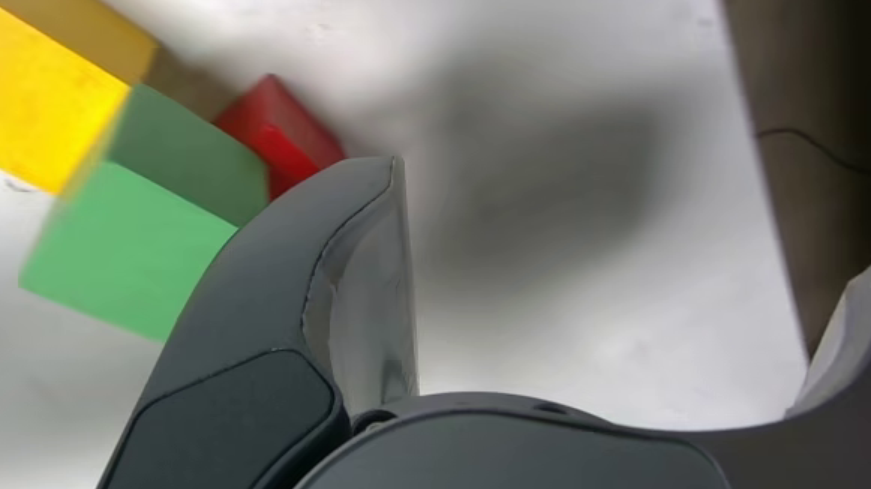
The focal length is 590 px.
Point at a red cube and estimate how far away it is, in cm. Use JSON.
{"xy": [267, 119], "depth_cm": 16.5}
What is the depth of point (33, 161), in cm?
15.2
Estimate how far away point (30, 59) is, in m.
0.14
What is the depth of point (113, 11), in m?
0.17
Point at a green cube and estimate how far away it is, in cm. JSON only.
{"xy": [167, 186], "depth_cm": 12.4}
